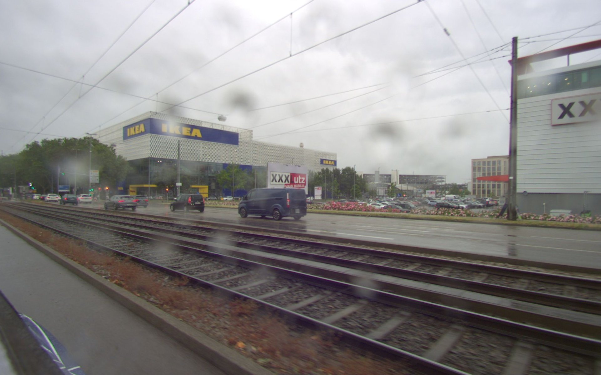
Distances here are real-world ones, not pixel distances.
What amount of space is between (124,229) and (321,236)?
8.70 meters

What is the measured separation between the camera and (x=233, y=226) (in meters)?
14.5

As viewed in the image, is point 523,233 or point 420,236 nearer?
point 420,236

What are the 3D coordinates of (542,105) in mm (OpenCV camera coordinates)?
(43994, -14037, 55597)

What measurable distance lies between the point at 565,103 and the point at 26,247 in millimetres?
71073

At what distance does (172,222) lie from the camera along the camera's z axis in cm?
1739

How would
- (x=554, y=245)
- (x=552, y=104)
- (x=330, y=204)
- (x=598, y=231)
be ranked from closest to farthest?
(x=554, y=245) < (x=598, y=231) < (x=330, y=204) < (x=552, y=104)

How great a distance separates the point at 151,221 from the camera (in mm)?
17617

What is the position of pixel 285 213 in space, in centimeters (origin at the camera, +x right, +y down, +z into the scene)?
(-61, 154, 1829)

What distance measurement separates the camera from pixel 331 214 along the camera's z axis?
1100 inches

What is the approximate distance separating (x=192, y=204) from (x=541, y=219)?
26.2 metres

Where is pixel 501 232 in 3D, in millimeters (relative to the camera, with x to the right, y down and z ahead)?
(8774, 1935, 13304)

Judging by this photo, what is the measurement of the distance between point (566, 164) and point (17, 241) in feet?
230

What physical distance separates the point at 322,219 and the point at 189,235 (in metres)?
9.79

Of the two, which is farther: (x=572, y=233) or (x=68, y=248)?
(x=572, y=233)

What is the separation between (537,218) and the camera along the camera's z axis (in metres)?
22.2

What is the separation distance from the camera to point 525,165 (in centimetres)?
5733

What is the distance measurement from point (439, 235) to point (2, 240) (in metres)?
14.7

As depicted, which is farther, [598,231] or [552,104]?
[552,104]

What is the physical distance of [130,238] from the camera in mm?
11283

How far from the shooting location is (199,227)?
14009 mm

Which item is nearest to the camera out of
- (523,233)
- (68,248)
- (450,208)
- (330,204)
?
(68,248)

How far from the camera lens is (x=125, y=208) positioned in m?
28.3
